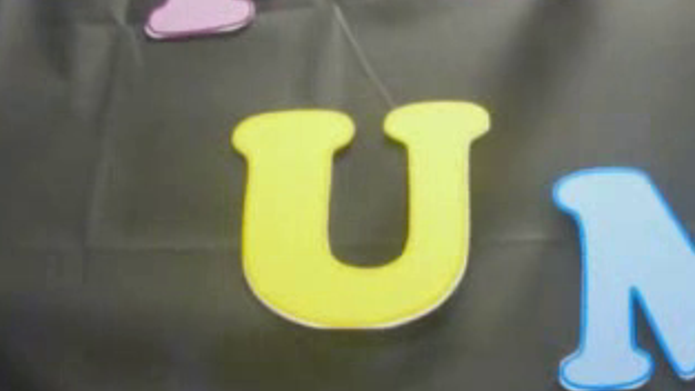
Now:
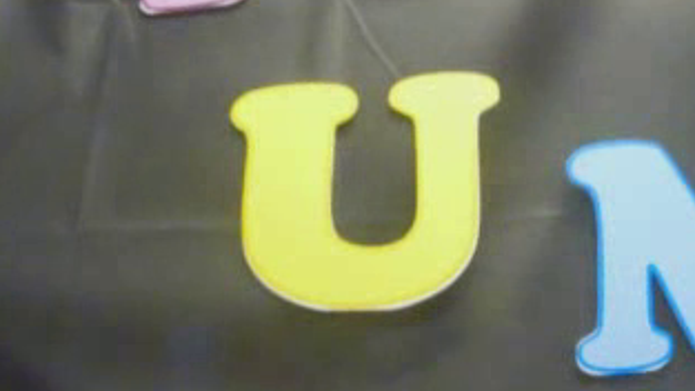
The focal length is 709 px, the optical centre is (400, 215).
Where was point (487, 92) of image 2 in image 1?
[478, 120]
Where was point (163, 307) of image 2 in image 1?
[166, 323]
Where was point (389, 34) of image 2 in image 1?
[385, 61]
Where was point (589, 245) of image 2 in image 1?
[574, 267]
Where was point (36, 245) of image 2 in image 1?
[44, 261]
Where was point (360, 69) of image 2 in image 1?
[357, 96]
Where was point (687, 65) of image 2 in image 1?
[673, 93]
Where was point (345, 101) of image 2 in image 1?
[341, 127]
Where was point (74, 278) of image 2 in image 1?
[81, 294]
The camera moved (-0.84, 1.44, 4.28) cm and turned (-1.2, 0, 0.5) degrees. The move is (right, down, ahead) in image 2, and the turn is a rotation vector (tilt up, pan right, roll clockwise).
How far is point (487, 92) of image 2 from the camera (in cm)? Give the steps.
Same point in image 1: (478, 120)
Lens distortion: too large to triangulate
Depth by eye ≈ 92.4 cm
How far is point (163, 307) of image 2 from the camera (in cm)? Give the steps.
Same point in image 1: (166, 323)
Lens distortion: too large to triangulate
Depth by eye ≈ 88.8 cm
